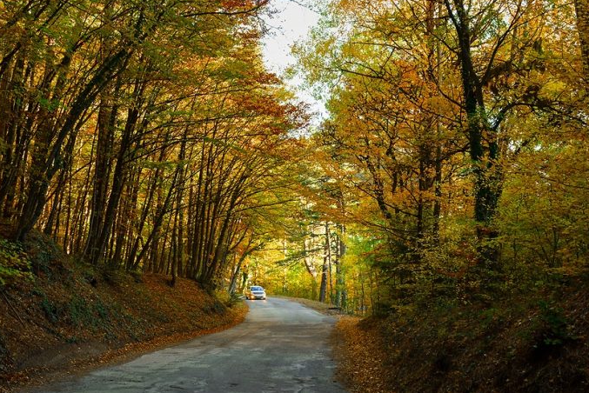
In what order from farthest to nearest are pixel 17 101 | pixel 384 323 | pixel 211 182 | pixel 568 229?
1. pixel 211 182
2. pixel 384 323
3. pixel 17 101
4. pixel 568 229

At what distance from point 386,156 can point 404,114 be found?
1246mm

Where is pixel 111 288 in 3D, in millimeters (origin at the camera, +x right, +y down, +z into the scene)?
(-5609, 2823, 13740)

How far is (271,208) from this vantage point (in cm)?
2201

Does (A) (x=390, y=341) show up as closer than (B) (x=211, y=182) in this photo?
Yes

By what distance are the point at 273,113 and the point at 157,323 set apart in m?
7.67

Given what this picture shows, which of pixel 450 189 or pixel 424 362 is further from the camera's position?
pixel 450 189

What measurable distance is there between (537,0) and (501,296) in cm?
611

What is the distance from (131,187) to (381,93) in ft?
30.3

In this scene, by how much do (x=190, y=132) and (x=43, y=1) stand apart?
9.24 m

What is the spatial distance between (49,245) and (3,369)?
4.88 meters

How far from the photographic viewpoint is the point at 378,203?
1400 cm

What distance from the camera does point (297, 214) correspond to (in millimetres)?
20646

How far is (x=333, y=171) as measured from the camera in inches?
538

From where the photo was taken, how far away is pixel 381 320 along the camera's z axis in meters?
14.3

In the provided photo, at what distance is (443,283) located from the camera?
9.76m

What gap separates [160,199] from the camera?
17.6 meters

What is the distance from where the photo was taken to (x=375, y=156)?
1286 centimetres

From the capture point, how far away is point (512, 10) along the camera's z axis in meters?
9.88

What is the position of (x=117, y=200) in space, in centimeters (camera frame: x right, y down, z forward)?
(-534, 12, 1349)

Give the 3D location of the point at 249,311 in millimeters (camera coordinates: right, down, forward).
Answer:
(-2735, 6991, 26959)

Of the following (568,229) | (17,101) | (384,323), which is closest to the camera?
(568,229)

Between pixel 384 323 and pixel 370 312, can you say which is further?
pixel 370 312
